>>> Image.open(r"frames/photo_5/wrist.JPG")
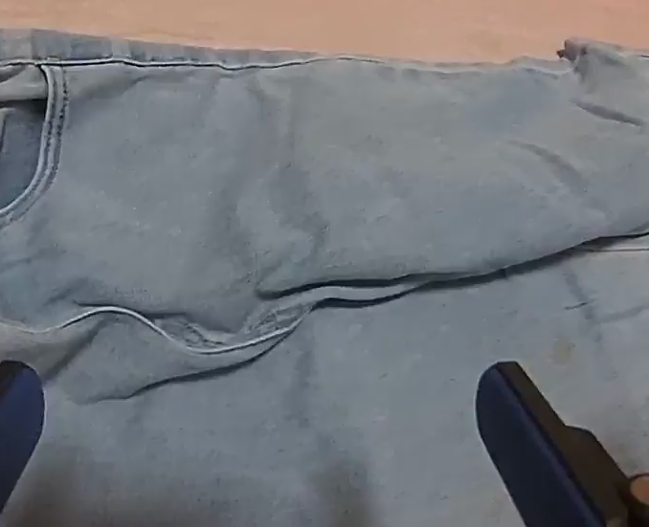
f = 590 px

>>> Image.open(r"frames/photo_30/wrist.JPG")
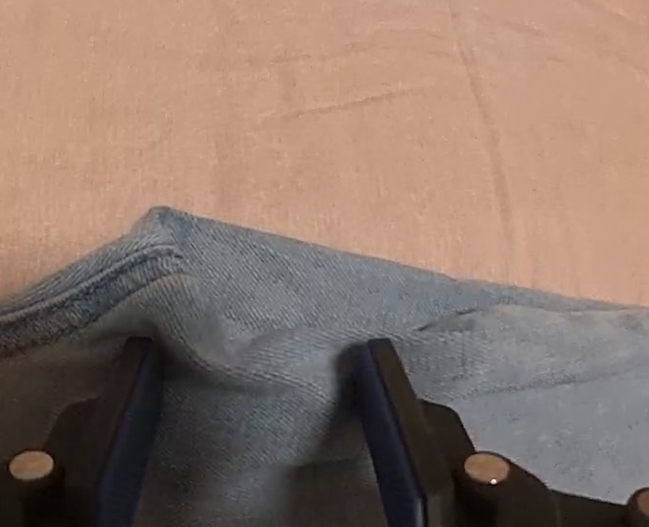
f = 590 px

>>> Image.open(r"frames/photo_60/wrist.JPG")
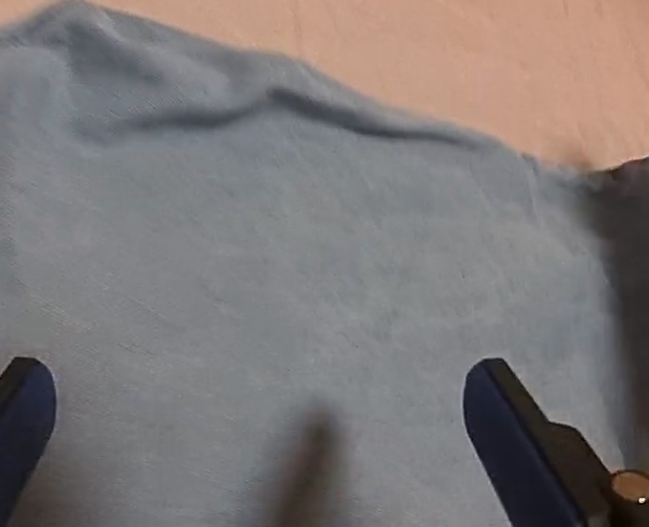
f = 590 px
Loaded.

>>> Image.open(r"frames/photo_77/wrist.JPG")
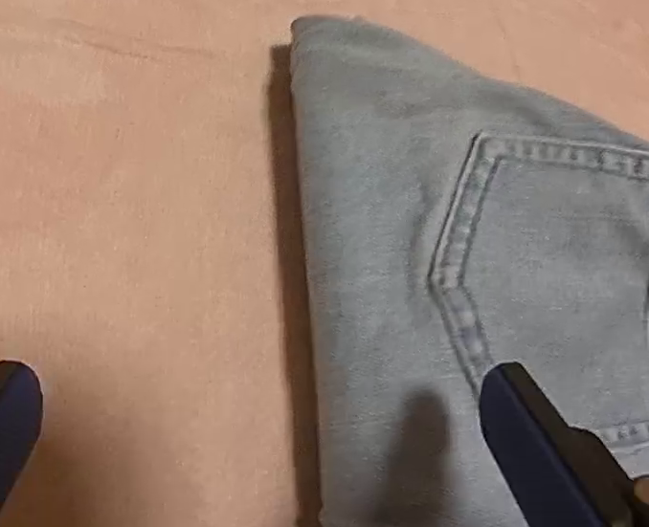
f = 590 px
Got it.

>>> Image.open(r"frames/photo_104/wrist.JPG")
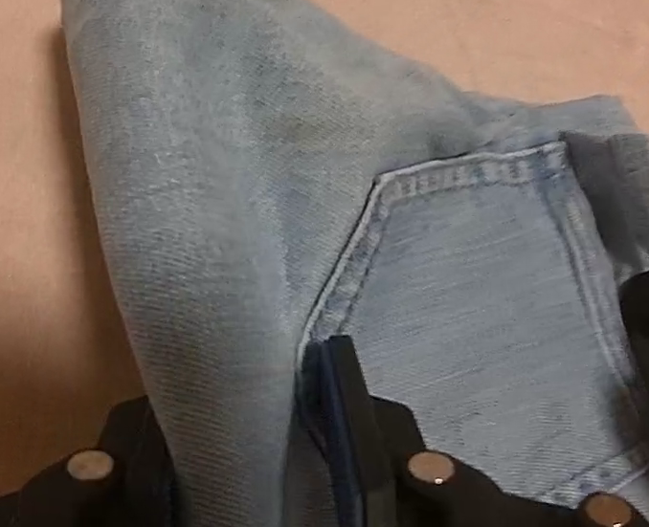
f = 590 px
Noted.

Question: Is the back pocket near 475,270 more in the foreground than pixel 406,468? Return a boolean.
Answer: False

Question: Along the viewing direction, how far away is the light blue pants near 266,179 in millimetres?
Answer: About 119 mm from the camera.

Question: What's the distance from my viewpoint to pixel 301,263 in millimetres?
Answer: I'd say 124 mm.

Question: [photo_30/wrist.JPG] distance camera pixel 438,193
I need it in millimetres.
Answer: The depth is 163 mm.

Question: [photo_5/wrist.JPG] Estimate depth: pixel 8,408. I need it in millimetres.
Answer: Maybe 95 mm.

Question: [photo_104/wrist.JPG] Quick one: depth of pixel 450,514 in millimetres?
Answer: 71 mm from the camera.

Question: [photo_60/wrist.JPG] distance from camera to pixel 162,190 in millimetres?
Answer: Its depth is about 174 mm.

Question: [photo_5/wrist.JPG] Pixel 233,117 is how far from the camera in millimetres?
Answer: It's roughly 276 mm from the lens.

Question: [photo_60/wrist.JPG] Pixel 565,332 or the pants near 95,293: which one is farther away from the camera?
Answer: Pixel 565,332 is more distant.

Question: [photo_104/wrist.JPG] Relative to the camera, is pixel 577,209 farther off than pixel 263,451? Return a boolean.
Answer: True

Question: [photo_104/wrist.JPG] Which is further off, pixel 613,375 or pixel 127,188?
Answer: My answer is pixel 613,375.

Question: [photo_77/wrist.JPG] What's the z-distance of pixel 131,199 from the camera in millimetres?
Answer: About 159 mm from the camera.

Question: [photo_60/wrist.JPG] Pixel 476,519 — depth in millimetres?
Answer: The camera is 183 mm from pixel 476,519.

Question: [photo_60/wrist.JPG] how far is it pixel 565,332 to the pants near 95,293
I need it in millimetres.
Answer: About 199 mm apart.

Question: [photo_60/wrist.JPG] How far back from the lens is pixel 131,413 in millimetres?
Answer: Pixel 131,413 sits about 142 mm away.

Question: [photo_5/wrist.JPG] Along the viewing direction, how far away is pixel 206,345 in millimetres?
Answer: I'd estimate 213 mm.

